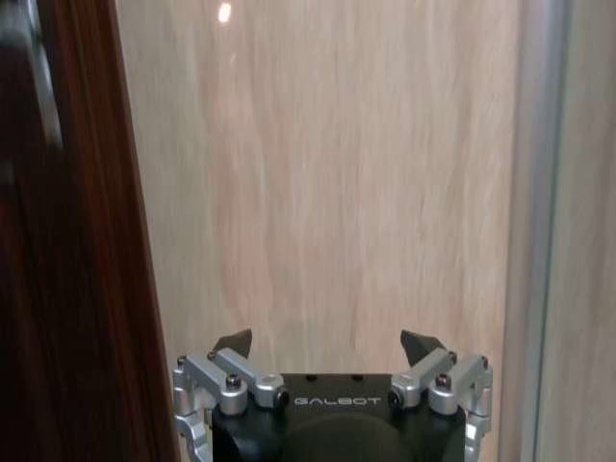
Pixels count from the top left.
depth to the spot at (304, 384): 0.13m.
